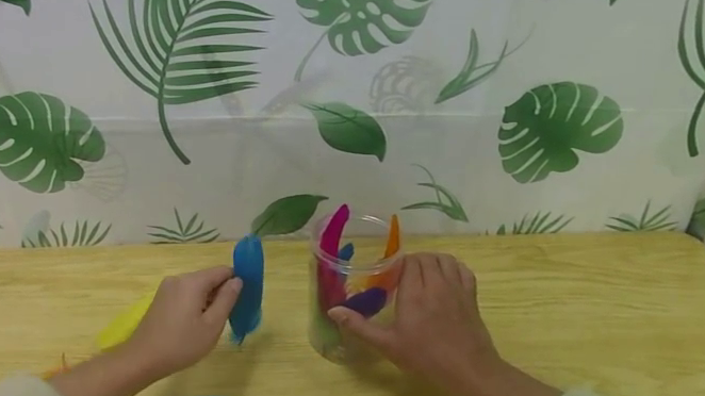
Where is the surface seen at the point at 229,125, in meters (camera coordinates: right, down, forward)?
(-0.135, -0.089, 0.592)

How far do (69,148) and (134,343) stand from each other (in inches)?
11.80

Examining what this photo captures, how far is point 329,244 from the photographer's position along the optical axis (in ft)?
1.746

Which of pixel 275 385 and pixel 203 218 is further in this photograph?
pixel 203 218

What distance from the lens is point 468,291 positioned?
0.524 meters

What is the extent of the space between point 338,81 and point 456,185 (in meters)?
0.214

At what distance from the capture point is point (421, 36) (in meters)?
0.564

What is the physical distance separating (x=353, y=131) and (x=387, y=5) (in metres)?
0.156

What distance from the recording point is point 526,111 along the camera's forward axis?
2.139ft

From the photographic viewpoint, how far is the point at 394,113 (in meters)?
0.613

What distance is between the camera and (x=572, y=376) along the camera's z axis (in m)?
0.580

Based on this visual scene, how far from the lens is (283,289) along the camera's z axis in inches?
25.32

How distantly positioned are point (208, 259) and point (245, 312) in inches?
6.28

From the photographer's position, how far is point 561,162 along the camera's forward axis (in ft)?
2.301

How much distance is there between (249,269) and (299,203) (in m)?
0.189

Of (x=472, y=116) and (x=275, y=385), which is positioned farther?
(x=472, y=116)

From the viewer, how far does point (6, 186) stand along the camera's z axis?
23.87 inches

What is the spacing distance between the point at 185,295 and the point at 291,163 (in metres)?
0.241

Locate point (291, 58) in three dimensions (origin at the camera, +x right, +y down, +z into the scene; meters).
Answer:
(-0.062, -0.159, 0.552)

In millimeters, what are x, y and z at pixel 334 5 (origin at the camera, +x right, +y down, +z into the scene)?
(-17, -209, 527)
